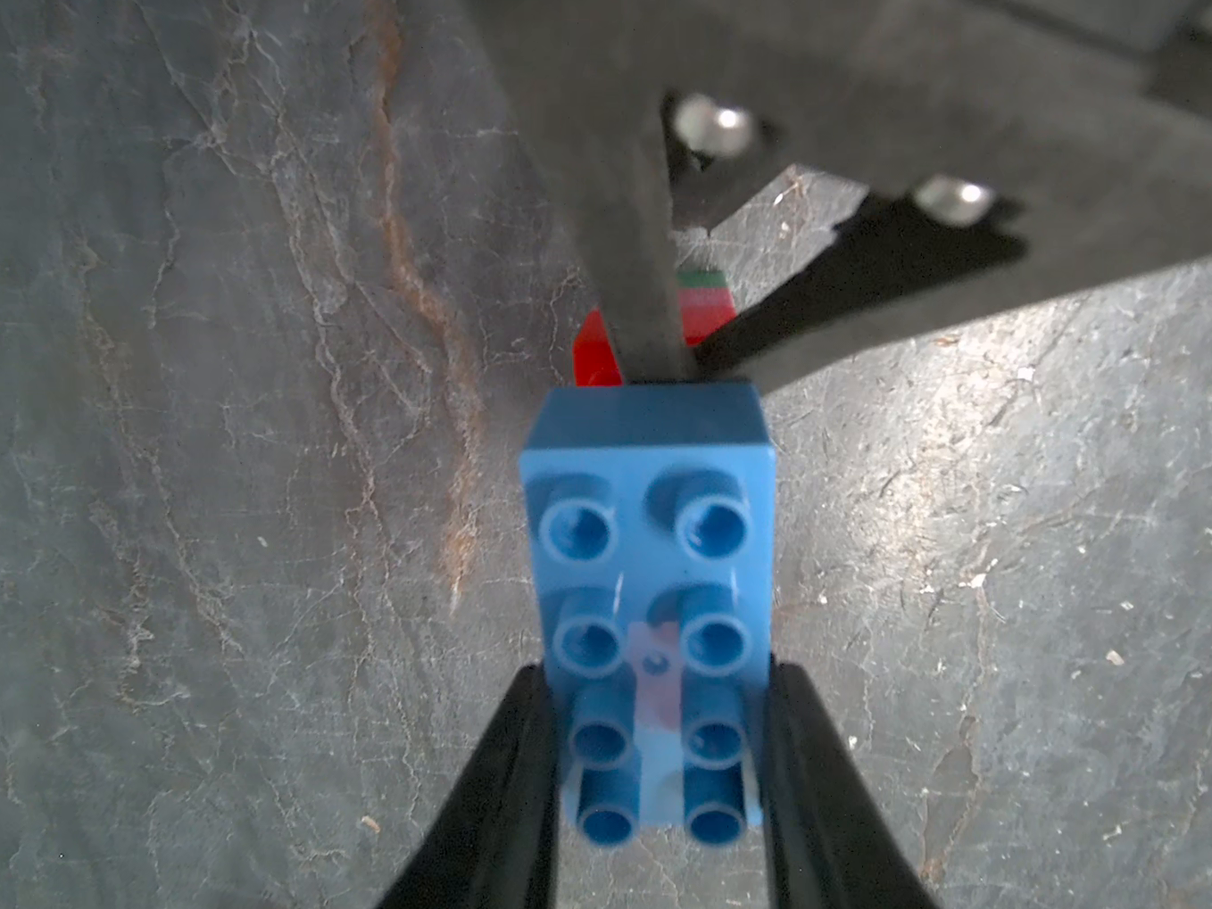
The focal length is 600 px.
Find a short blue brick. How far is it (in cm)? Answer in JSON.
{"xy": [650, 464], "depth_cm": 7.4}
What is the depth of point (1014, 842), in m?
0.221
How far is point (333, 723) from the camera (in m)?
0.220
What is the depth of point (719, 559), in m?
0.075
